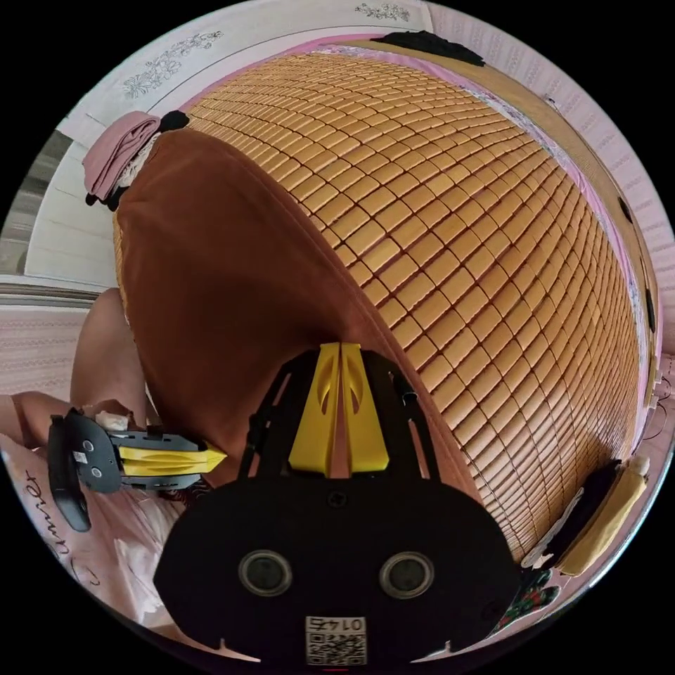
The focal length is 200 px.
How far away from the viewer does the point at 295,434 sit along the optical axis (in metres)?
0.067

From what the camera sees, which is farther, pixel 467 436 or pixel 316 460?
pixel 467 436

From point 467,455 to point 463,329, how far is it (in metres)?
0.132

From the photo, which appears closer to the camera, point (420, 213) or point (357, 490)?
point (357, 490)

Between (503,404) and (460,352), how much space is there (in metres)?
0.082

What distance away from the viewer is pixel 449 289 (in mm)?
165

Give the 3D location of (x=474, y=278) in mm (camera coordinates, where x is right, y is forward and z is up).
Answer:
(134, 162, 64)

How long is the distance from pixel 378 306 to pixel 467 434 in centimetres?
15.9

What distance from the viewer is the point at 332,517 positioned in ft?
0.129

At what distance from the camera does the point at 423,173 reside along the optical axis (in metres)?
0.161

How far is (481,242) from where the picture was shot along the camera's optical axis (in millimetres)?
157

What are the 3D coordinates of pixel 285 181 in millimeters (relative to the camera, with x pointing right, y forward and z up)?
(-62, 180, 189)

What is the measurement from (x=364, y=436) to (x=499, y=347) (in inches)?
7.06

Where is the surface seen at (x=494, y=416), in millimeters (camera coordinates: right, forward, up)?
(162, 159, -76)

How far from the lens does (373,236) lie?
0.171 m

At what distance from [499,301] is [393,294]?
11.4 cm

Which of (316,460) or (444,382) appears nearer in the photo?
(316,460)

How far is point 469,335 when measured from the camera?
16.3 cm

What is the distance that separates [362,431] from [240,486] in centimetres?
4.6

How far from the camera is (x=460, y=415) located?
16.5cm

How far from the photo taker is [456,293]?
16.4 cm
